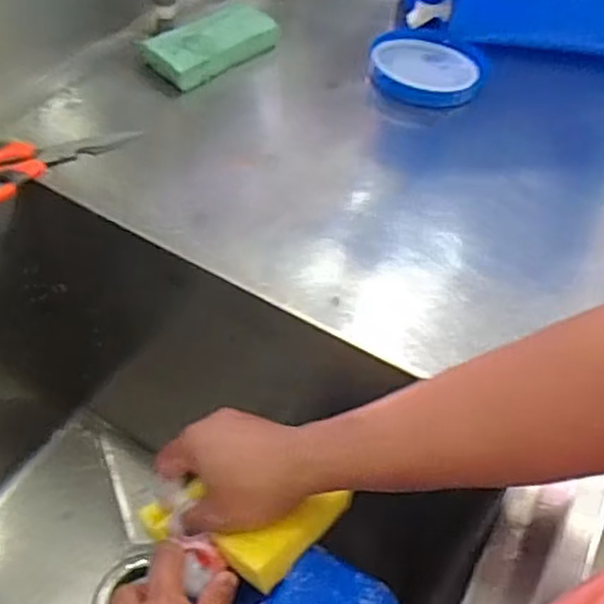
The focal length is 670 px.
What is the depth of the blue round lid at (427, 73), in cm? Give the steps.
Edges: (368, 68), (486, 68)
True span: about 12.7 cm
Span in the image = 486 - 368 = 118 px
Distance = focal length * true span / span in the image = 670 * 12.7 / 118 = 72.1 cm
